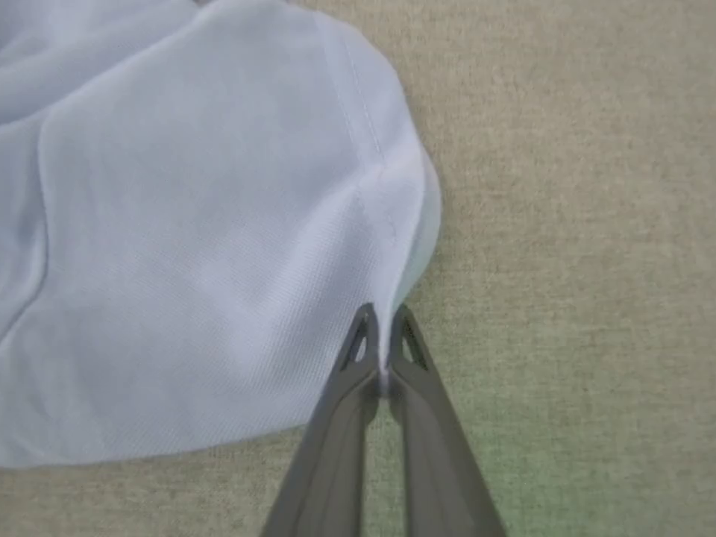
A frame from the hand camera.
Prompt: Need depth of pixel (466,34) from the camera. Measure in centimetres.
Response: 14.3

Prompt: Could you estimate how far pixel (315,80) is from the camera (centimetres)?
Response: 12.9

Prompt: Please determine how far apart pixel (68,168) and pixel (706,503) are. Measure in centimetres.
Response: 21.3

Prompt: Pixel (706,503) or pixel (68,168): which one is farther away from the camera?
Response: pixel (68,168)

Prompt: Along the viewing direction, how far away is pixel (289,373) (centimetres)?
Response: 10.3

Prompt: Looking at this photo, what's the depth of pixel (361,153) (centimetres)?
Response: 12.1

